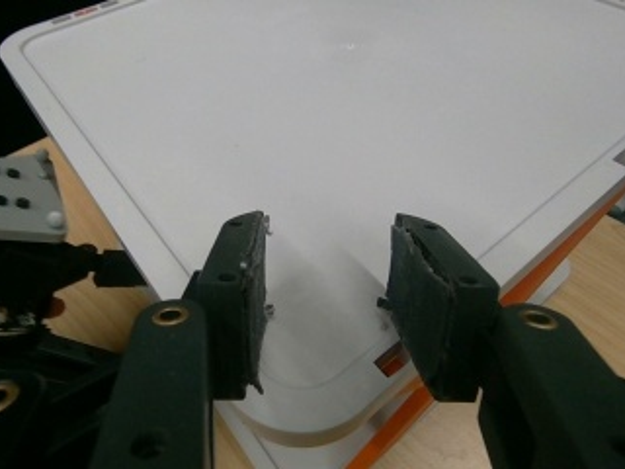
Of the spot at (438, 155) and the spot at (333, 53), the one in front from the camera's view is the spot at (438, 155).
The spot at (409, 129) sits 0.16 m from the camera.
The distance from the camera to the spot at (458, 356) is 0.07 m.
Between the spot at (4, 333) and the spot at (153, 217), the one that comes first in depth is the spot at (153, 217).
